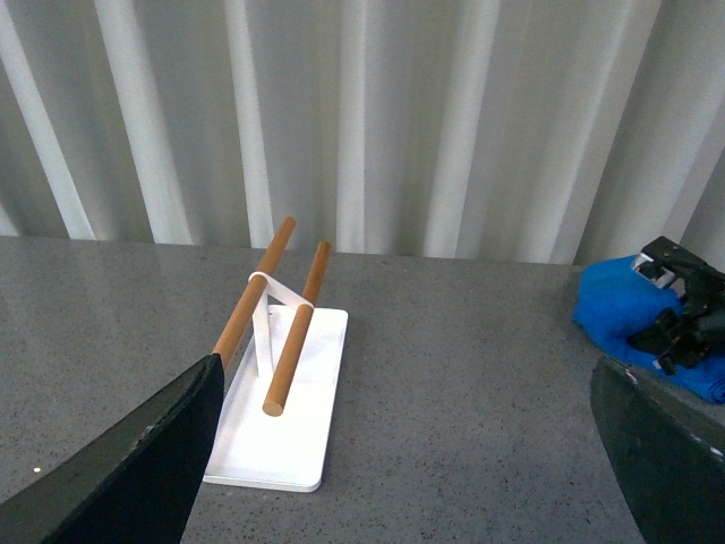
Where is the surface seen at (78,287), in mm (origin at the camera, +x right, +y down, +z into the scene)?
(-388, 12, 614)

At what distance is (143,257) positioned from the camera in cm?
68.8

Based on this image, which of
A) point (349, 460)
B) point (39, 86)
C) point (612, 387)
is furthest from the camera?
point (39, 86)

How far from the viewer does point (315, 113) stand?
627 mm

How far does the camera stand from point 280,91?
0.594 meters

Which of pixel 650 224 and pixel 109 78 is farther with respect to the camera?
pixel 650 224

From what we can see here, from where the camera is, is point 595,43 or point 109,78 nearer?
point 595,43

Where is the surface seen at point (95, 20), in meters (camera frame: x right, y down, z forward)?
(-0.339, -0.328, 0.570)

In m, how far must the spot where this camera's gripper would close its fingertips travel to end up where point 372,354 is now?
0.422

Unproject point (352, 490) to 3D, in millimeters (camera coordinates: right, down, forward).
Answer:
(-7, 174, 371)

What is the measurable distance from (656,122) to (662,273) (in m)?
0.267

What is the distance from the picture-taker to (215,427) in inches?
3.80

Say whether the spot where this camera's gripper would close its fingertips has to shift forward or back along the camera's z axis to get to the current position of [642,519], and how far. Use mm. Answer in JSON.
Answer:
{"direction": "back", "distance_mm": 17}

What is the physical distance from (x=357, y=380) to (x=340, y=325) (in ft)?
0.307

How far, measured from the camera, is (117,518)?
2.54 inches

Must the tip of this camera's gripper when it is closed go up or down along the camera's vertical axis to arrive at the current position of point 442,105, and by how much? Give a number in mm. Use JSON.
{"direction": "up", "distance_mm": 253}

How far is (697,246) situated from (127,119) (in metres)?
0.891

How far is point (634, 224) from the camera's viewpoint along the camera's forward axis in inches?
27.12

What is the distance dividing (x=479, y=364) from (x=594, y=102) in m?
0.370

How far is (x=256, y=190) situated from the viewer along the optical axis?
66.6cm

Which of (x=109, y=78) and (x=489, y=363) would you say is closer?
(x=489, y=363)

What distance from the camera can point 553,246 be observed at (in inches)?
27.49

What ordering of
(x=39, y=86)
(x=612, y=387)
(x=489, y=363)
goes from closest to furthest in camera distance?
(x=612, y=387)
(x=489, y=363)
(x=39, y=86)

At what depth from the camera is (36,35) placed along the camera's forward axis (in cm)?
56.1

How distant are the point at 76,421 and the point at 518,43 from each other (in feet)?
2.098

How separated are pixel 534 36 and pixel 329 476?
557 millimetres

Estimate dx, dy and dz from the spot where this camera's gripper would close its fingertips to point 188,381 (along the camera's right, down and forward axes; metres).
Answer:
(-0.042, -0.002, -0.015)
